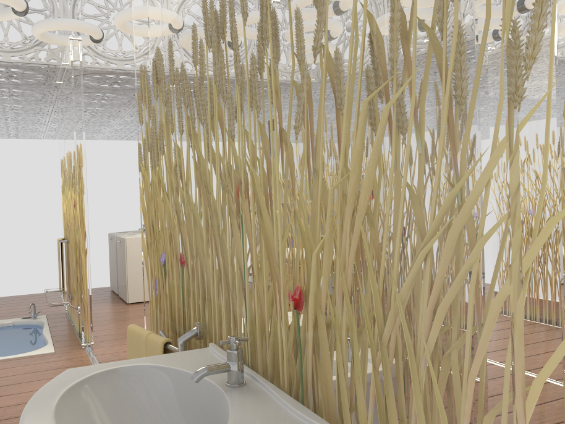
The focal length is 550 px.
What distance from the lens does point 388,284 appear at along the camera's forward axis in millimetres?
713

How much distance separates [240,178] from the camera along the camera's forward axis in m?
1.17

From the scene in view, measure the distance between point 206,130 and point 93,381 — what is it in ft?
2.10

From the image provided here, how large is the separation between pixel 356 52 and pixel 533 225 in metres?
0.33

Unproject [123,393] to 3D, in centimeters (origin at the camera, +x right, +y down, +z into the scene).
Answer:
(-35, 40, 122)

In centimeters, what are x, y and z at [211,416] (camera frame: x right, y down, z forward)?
(-15, 42, 113)

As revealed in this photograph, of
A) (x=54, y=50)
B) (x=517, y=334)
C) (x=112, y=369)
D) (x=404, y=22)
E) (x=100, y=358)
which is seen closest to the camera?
(x=517, y=334)

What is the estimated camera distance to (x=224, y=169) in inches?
49.5

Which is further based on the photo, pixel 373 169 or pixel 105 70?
pixel 105 70

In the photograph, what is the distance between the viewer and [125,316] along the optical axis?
5854 mm

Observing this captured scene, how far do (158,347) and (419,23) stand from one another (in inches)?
47.0

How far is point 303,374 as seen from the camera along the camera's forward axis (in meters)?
0.94

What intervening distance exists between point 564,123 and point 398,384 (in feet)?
1.21

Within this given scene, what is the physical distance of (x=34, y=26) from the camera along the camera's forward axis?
221 inches

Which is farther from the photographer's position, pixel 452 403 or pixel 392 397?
pixel 392 397

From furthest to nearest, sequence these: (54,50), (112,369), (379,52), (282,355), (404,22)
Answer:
1. (54,50)
2. (112,369)
3. (282,355)
4. (379,52)
5. (404,22)

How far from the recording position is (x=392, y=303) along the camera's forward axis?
71 centimetres

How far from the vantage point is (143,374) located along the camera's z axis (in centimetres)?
126

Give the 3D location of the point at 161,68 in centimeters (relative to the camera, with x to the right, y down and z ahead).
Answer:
(-39, -46, 175)

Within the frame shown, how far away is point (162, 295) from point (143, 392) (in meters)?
0.65

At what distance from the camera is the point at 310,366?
3.02 feet

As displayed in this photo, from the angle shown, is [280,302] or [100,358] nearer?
[280,302]

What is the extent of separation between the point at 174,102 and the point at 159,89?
0.19m
